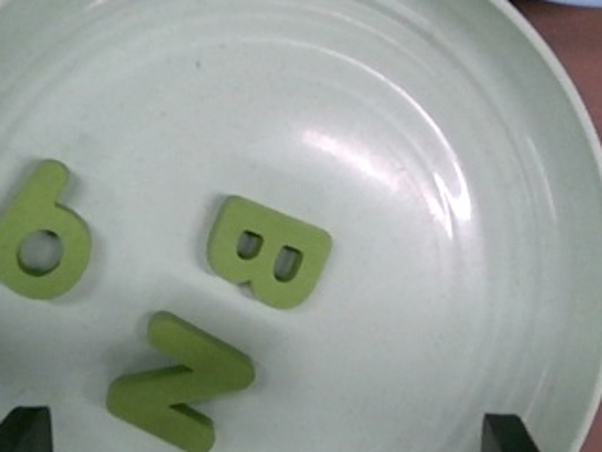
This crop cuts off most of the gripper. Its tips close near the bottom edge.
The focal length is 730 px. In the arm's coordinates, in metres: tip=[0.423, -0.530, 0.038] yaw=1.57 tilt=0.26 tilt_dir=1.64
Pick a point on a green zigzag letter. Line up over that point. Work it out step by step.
Green zigzag letter: at (151, 400)
Going straight down, the gripper lands at: (244, 396)
Gap right in the picture ≈ -0.024 m
Gap up in the picture ≈ 0.001 m
Picture right, in the arm's axes = (cos(yaw), sin(yaw)) = (cos(1.57), sin(1.57)) = (0.001, 1.000)
Picture up, in the arm's axes = (-sin(yaw), cos(yaw)) = (-1.000, 0.001)
Move = gap right * picture right + gap up * picture up = -0.024 * (0.001, 1.000) + 0.001 * (-1.000, 0.001) = (-0.001, -0.024) m
Goal = tip + move = (0.423, -0.530) + (-0.001, -0.024) = (0.422, -0.554) m
Length of the move = sqrt((-0.001)^2 + (-0.024)^2) = 0.024 m
Lined up already (within 0.02 m)? 0.024 >= 0.02, so no
